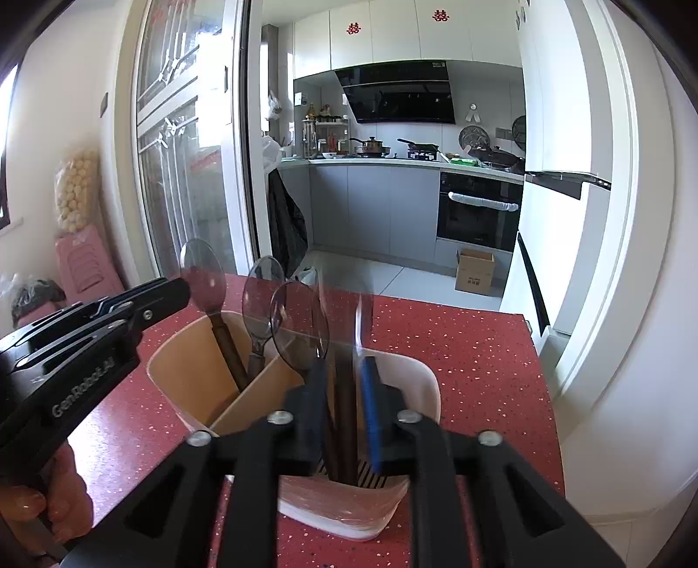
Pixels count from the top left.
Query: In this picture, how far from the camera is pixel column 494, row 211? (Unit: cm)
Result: 144.2 centimeters
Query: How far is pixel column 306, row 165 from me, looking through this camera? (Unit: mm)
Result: 1934 millimeters
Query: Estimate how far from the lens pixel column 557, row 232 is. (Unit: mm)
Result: 418 millimeters
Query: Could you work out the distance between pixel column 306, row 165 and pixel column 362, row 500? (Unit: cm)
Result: 218.7 centimeters
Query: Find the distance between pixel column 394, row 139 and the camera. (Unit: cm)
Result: 197.2 centimeters
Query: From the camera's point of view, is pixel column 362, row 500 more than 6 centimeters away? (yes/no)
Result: yes
